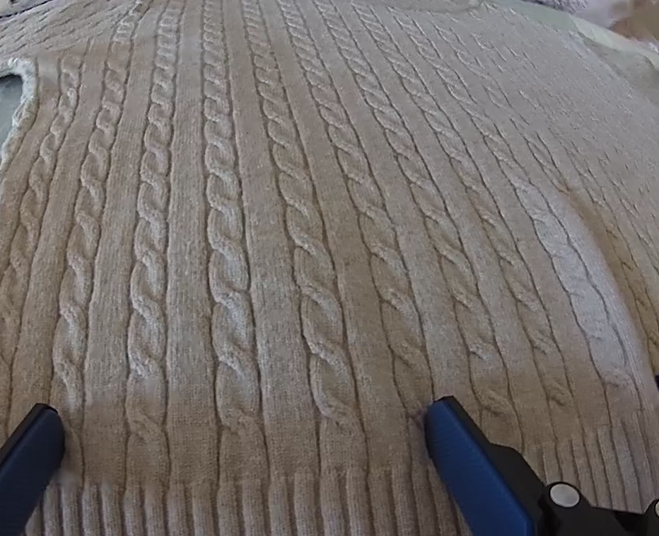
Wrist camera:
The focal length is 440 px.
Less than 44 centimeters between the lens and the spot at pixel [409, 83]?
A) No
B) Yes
B)
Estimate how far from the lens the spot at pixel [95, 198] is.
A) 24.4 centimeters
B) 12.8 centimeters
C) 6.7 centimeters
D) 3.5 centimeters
B)
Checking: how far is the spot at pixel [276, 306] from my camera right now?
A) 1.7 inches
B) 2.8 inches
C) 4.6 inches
C)
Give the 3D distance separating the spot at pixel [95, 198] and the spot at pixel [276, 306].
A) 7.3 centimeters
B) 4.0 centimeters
A)
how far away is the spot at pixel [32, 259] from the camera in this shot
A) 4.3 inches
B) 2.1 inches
A)
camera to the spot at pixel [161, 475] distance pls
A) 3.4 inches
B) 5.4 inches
A)
